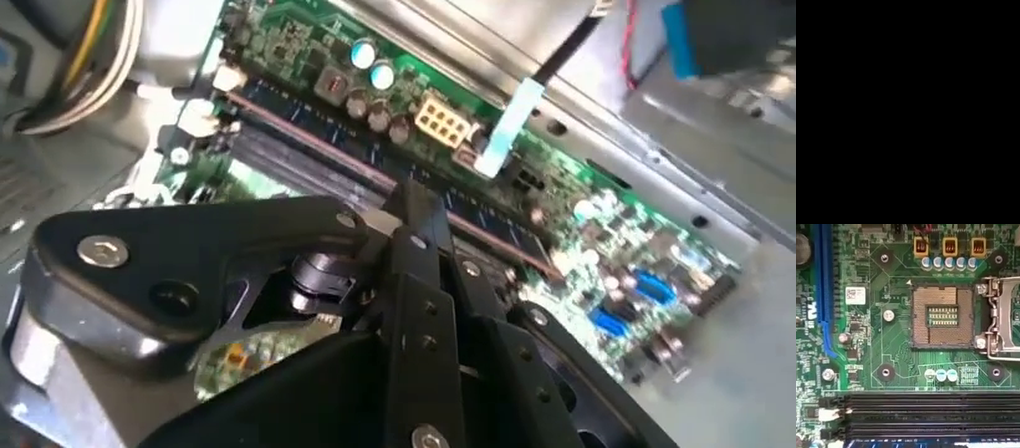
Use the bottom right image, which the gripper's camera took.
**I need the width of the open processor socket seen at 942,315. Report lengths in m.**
Edge to edge, the open processor socket seen at 942,315 spans 0.040 m.

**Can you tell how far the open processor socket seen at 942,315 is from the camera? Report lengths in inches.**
From the viewpoint of this photo, the open processor socket seen at 942,315 is 7.9 in away.

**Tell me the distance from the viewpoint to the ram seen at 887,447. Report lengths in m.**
The distance from the camera to the ram seen at 887,447 is 0.193 m.

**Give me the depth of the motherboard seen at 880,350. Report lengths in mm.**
The motherboard seen at 880,350 has a depth from the camera of 202 mm.

